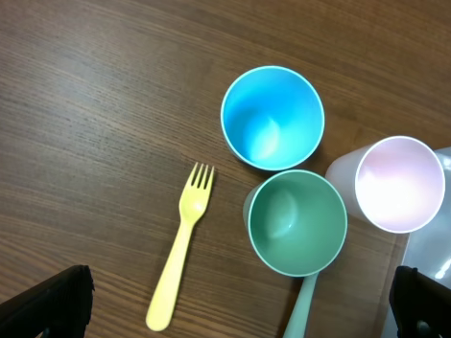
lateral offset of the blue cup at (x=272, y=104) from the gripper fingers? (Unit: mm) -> Right 27 mm.
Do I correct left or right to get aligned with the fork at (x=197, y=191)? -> Left.
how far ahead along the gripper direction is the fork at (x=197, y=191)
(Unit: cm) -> ~18.7 cm.
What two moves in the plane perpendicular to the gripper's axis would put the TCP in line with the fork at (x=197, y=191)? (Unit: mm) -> Left 43 mm; down 75 mm.
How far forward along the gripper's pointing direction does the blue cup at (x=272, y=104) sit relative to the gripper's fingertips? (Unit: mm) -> ~213 mm.
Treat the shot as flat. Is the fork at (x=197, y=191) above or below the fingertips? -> Above.
